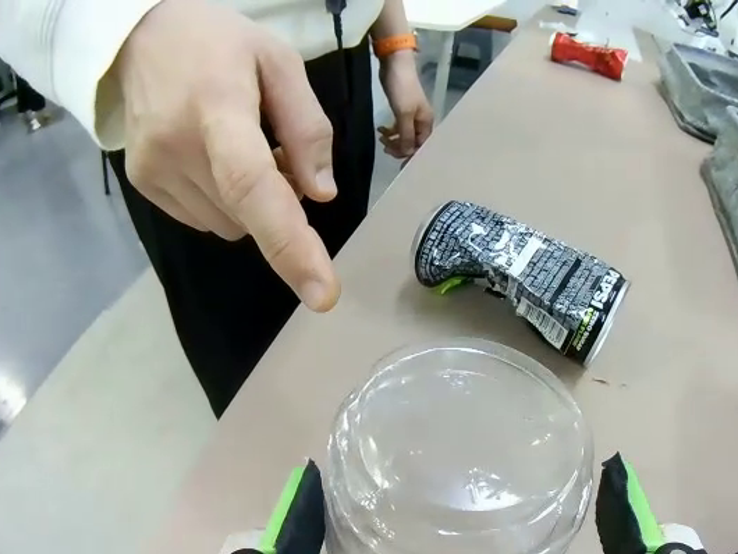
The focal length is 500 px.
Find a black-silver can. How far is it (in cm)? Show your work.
Pixel: (559, 286)
Opposite edges: (420, 227), (611, 321)
Size in the image = √((611 − 420)² + (321 − 227)²) = 213 px
Actual size ≈ 10.9 cm
Depth = focal length × actual size / size in the image = 500 × 10.9 / 213 = 25.6 cm
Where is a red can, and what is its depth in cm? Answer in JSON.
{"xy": [602, 59], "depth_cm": 67.5}
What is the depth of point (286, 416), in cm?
22.4
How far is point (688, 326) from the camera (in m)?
0.299
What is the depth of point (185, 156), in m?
0.166
